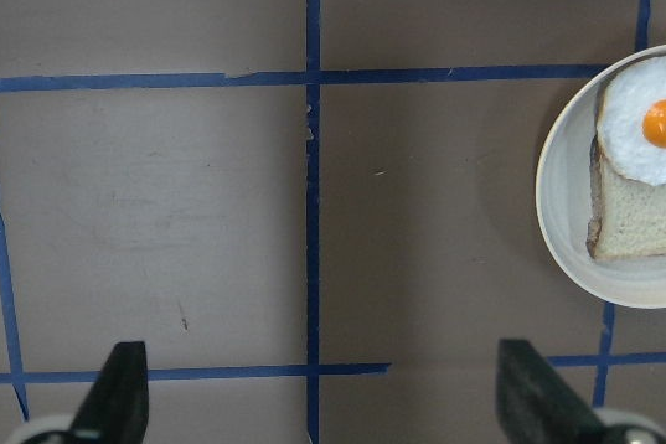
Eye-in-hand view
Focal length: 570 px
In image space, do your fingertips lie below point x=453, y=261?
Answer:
Yes
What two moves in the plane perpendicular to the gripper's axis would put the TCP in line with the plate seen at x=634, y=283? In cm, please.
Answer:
Right: 26.9 cm, then down: 8.0 cm
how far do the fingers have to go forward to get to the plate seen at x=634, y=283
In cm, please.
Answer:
28.4 cm
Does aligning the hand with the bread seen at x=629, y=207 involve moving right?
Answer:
Yes
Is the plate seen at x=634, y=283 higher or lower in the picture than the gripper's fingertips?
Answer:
Higher
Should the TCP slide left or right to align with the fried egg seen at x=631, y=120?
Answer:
Right
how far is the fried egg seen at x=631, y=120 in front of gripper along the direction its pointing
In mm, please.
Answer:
255 mm
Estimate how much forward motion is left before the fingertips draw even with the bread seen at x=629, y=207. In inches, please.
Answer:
10.7 in
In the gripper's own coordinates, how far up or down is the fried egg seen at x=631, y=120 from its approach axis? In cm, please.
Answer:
Up: 4.9 cm
